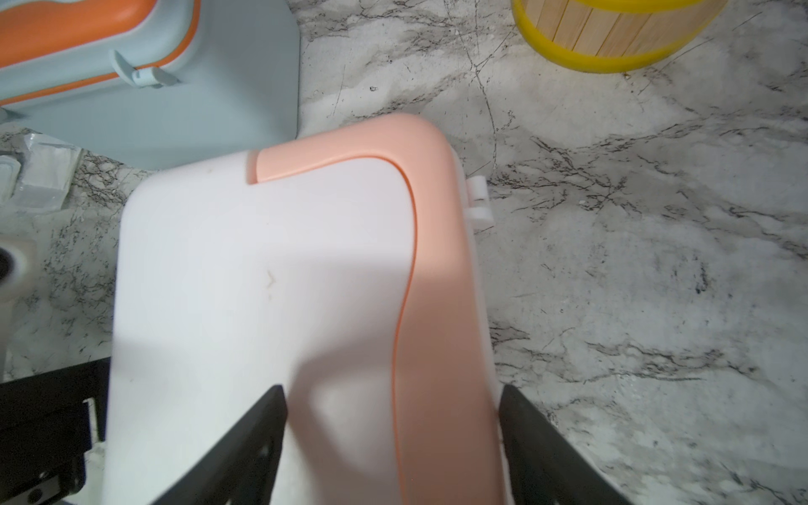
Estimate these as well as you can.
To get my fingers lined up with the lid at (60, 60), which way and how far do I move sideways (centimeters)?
20.4 cm left
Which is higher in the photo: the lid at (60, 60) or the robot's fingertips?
the lid at (60, 60)
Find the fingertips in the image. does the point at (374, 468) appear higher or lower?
lower
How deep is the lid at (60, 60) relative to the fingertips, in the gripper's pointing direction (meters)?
0.135 m
